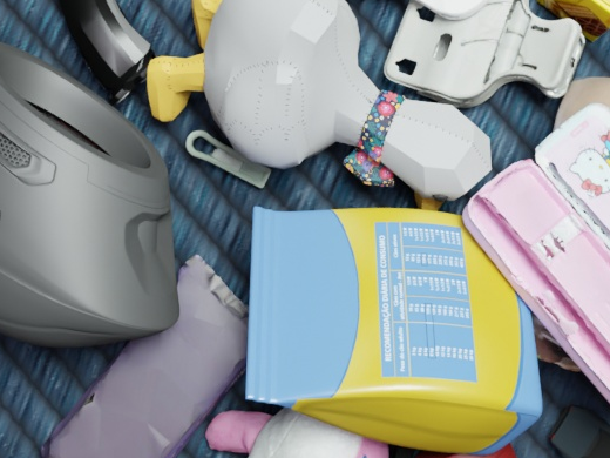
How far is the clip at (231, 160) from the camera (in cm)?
88.9
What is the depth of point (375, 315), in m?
0.737
